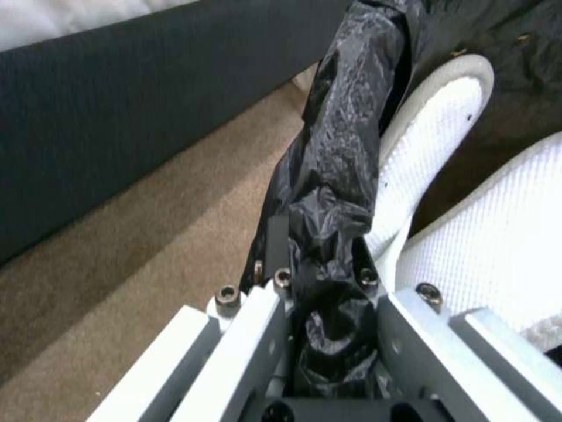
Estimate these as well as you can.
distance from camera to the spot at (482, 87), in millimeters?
About 159 mm from the camera.

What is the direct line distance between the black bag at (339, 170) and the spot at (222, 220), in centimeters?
I'd say 50.7 cm.

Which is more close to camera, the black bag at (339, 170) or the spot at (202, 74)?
Looks like the black bag at (339, 170).

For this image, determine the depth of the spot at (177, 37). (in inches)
It's about 12.3 in away.

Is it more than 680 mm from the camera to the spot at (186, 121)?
no

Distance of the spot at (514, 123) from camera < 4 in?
no

